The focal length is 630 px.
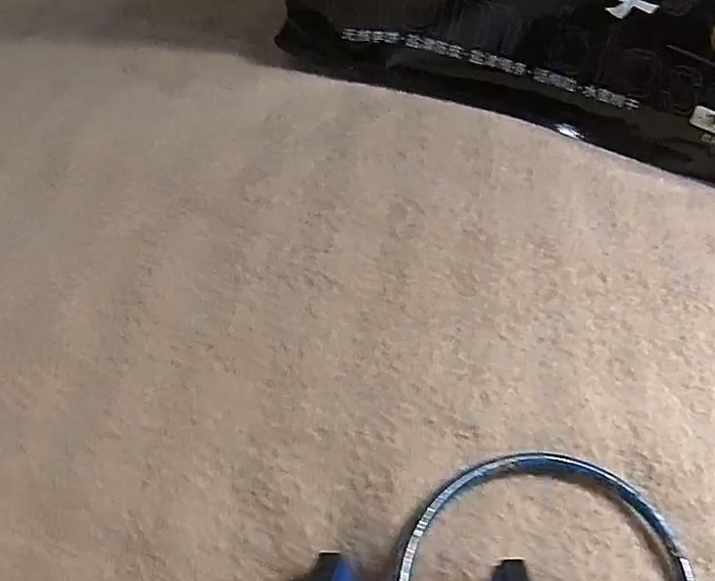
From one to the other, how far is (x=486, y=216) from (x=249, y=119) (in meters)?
0.08

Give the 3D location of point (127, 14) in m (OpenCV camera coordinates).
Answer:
(-0.098, -0.121, 0.239)

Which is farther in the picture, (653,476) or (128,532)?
(653,476)

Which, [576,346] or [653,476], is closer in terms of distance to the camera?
[653,476]

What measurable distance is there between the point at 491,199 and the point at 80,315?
4.73 inches

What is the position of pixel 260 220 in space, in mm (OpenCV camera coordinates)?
(-26, -20, 170)

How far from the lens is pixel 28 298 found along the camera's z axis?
145 mm

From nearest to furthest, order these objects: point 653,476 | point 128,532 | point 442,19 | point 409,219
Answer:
point 128,532 < point 653,476 < point 409,219 < point 442,19

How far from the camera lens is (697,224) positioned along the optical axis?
0.652 feet

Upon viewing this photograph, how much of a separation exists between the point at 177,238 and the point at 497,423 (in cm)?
9.4

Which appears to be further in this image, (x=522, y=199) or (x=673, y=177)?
(x=673, y=177)

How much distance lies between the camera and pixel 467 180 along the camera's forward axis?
7.53 inches

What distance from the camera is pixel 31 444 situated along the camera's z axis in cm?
12.2

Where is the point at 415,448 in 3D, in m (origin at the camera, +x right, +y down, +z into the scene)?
(0.012, 0.034, 0.132)

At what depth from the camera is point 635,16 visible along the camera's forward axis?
0.19 m

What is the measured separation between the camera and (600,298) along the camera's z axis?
0.17 m

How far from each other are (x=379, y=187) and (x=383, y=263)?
30mm

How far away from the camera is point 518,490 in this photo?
12.8cm

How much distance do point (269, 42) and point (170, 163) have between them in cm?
8.0

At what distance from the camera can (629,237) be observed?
0.612ft

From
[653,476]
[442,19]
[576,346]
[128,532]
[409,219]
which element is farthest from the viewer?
[442,19]

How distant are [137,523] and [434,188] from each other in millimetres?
125

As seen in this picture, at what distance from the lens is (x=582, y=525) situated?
124 mm
